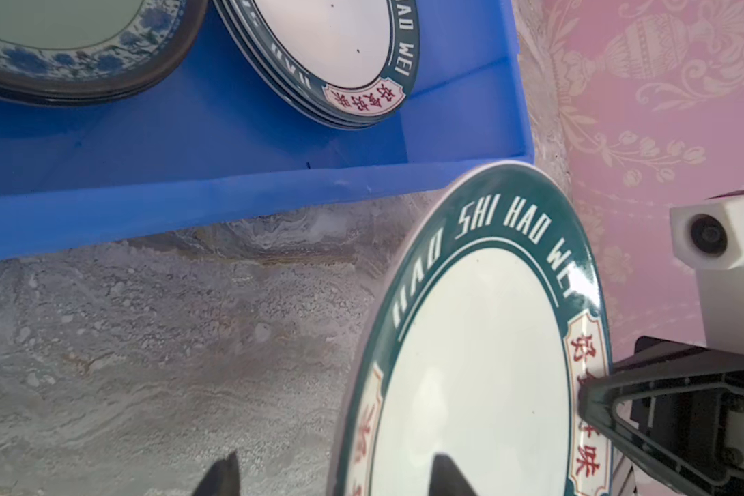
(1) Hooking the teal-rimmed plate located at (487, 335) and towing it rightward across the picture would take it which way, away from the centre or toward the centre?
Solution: Away from the centre.
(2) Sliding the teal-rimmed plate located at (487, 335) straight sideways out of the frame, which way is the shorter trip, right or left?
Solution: Right.
